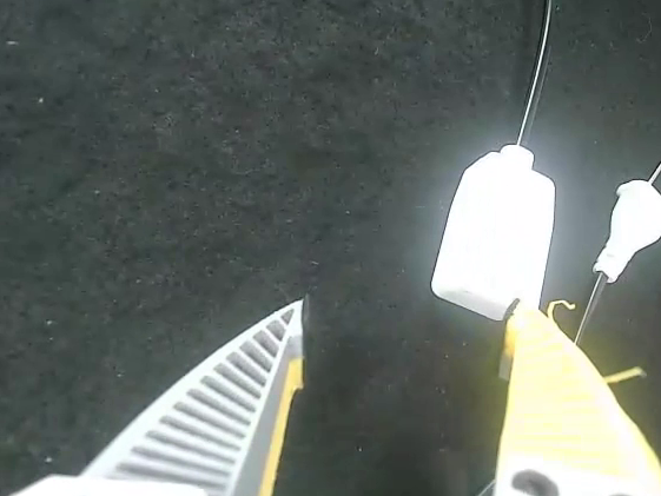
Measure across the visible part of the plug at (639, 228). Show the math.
Real size: about 2.1 cm
Edges: (616, 202), (653, 243)
Size in the image = sqrt((653 - 616)^2 + (243 - 202)^2) = 55 px
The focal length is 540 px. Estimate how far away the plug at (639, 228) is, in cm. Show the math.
Distance = focal length * real size / size in the image = 540 * 2.1 / 55 = 20.6 cm
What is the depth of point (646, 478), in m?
0.076
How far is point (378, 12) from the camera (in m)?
0.198
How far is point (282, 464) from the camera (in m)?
0.148
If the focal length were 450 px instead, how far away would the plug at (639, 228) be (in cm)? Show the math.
Distance = focal length * real size / size in the image = 450 * 2.1 / 55 = 17.2 cm
